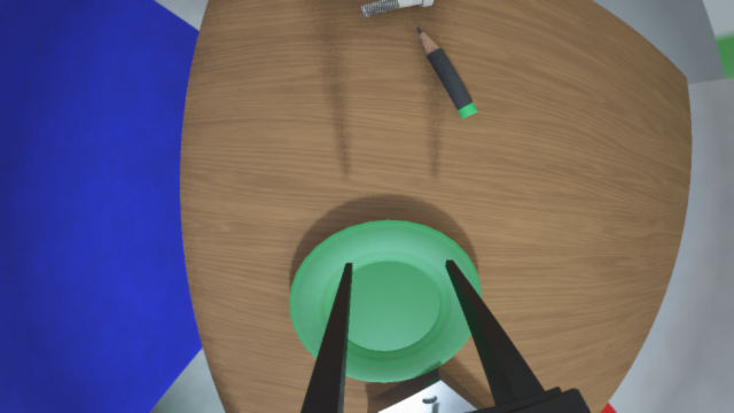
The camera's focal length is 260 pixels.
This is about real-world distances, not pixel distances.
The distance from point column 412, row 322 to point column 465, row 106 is 0.20 m.
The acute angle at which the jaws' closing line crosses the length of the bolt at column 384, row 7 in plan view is 19°.
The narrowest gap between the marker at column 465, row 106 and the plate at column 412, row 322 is 0.09 m.
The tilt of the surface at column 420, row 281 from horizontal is 0°.
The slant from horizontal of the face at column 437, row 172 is 0°.
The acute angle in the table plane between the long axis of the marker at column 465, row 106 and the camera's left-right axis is 62°.
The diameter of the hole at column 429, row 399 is 0.02 m.
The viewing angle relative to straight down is 9°.
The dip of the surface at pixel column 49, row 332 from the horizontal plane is 90°.
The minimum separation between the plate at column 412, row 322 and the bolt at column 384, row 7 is 0.18 m.
